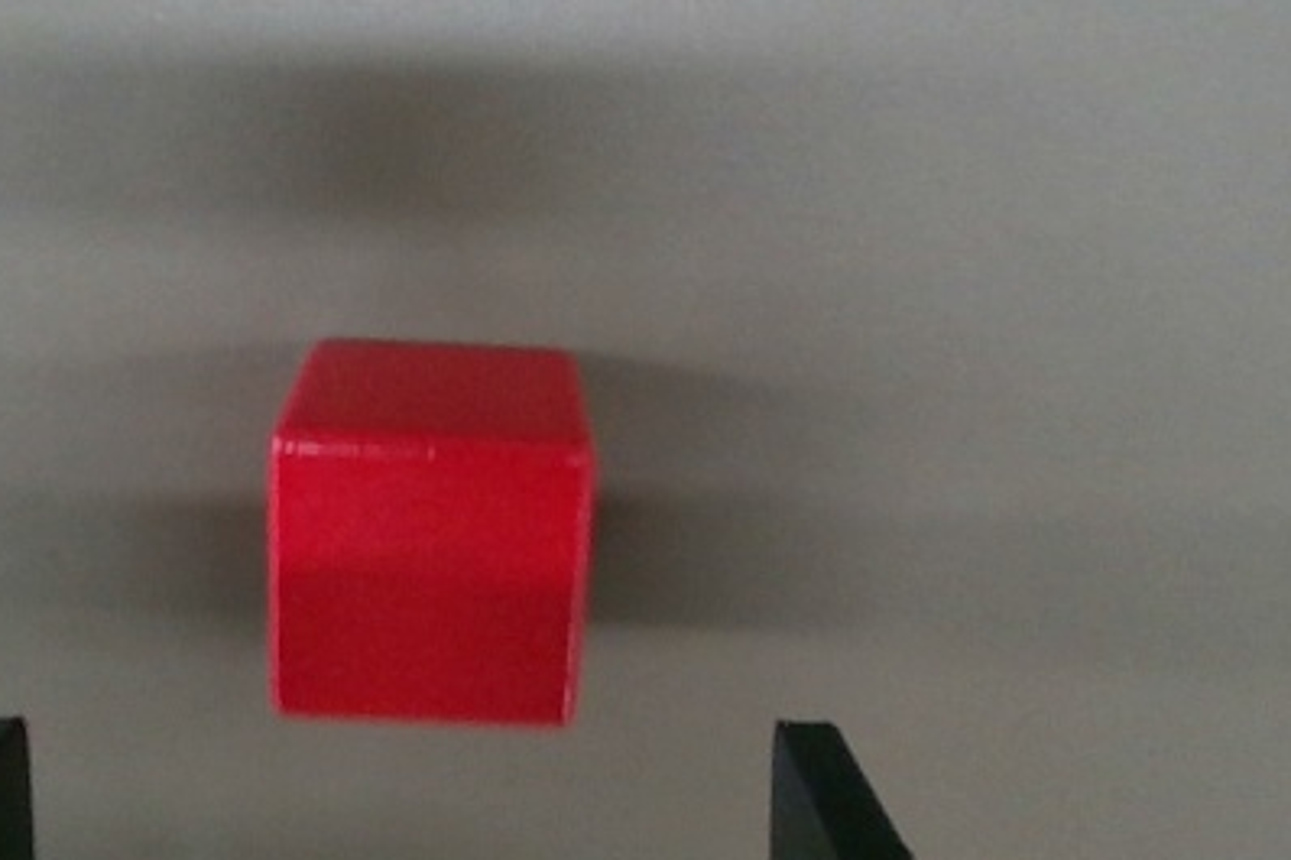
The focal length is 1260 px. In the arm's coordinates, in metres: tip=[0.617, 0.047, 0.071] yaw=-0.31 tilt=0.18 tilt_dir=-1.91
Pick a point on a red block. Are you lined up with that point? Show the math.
Red block: at (433, 468)
Spot straight below the gripper: (418, 612)
Gap right in the picture ≈ 0.003 m
Gap up in the picture ≈ 0.024 m
Picture right, in the arm's axes = (cos(yaw), sin(yaw)) = (cos(-0.31), sin(-0.31)) = (0.952, -0.305)
Picture up, in the arm's axes = (-sin(yaw), cos(yaw)) = (0.305, 0.952)
Move = gap right × picture right + gap up × picture up = 0.003 × (0.952, -0.305) + 0.024 × (0.305, 0.952) = (0.010, 0.022) m
New position = tip + move = (0.617, 0.047) + (0.010, 0.022) = (0.627, 0.069) m
Distance to move = √(0.010² + 0.022²) = 0.024 m
Lined up (within 0.02 m)? 0.024 ≥ 0.02, so no
